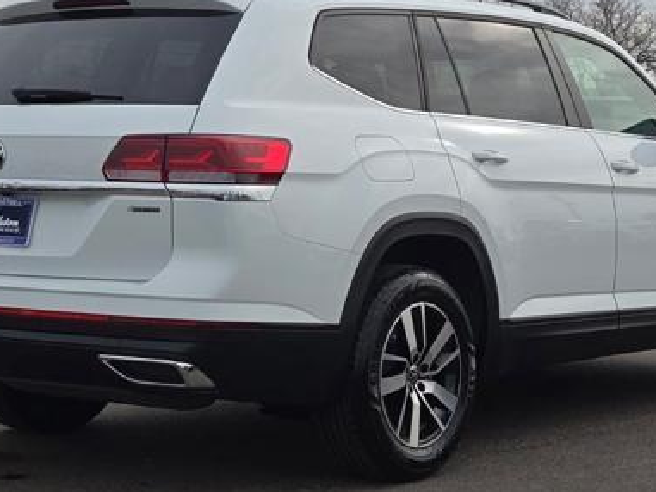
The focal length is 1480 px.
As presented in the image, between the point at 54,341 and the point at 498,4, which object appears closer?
the point at 54,341

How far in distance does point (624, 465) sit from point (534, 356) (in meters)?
0.56

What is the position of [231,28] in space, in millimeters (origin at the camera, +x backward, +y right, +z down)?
(-5163, -336, -758)

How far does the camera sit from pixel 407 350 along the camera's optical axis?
5.45 metres

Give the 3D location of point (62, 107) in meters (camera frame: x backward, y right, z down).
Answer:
(-5.12, -0.91, -0.48)

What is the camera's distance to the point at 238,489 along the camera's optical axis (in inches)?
212

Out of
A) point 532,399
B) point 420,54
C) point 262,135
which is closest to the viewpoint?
point 262,135

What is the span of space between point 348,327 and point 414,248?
64 centimetres

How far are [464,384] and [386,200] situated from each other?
87 centimetres

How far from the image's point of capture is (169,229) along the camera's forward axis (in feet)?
15.9

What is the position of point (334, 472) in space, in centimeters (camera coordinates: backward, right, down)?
(-564, 3, 86)

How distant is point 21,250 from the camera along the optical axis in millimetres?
5095

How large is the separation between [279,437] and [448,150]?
1529mm

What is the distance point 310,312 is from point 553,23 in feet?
7.63

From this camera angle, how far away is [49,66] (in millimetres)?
5354

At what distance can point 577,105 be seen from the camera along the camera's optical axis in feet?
21.3

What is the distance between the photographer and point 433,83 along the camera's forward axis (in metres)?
5.79

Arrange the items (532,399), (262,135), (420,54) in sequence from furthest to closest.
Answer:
(532,399)
(420,54)
(262,135)

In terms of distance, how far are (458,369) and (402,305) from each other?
46cm

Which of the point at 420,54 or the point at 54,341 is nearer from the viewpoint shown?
the point at 54,341

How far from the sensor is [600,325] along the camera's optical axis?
635 cm

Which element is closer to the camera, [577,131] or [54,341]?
[54,341]

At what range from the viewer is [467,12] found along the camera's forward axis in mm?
6180
